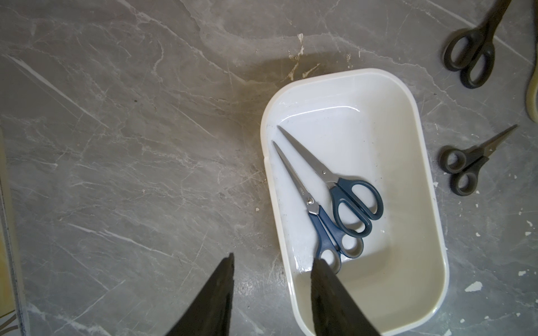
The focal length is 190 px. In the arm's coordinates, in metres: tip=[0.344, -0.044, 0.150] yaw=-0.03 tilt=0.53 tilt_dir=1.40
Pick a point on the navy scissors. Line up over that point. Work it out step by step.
Navy scissors: at (320, 219)
Spot straight below the gripper: (261, 211)
Gap right in the image ≈ 0.076 m
Gap up in the image ≈ -0.011 m
Image right, in the arm's axes = (cos(yaw), sin(yaw)) = (cos(-0.03), sin(-0.03)) = (1.000, -0.030)
Image up, in the arm's axes = (-sin(yaw), cos(yaw)) = (0.030, 1.000)
Move = gap right × image right + gap up × image up = 0.076 × (1.000, -0.030) + (-0.011) × (0.030, 1.000) = (0.076, -0.013) m
Target = tip + move = (0.344, -0.044) + (0.076, -0.013) = (0.420, -0.057) m
Length of the move = √(0.076² + (-0.013)²) = 0.077 m
Lined up before the move (within 0.02 m)? 0.077 ≥ 0.02, so no
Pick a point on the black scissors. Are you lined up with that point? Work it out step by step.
Black scissors: at (479, 36)
Spot straight below the gripper: (261, 211)
Gap right in the image ≈ 0.307 m
Gap up in the image ≈ 0.224 m
Image right, in the arm's axes = (cos(yaw), sin(yaw)) = (cos(-0.03), sin(-0.03)) = (1.000, -0.030)
Image up, in the arm's axes = (-sin(yaw), cos(yaw)) = (0.030, 1.000)
Move = gap right × image right + gap up × image up = 0.307 × (1.000, -0.030) + 0.224 × (0.030, 1.000) = (0.314, 0.215) m
Target = tip + move = (0.344, -0.044) + (0.314, 0.215) = (0.658, 0.171) m
Length of the move = √(0.314² + 0.215²) = 0.381 m
Lined up (within 0.02 m)? 0.381 ≥ 0.02, so no
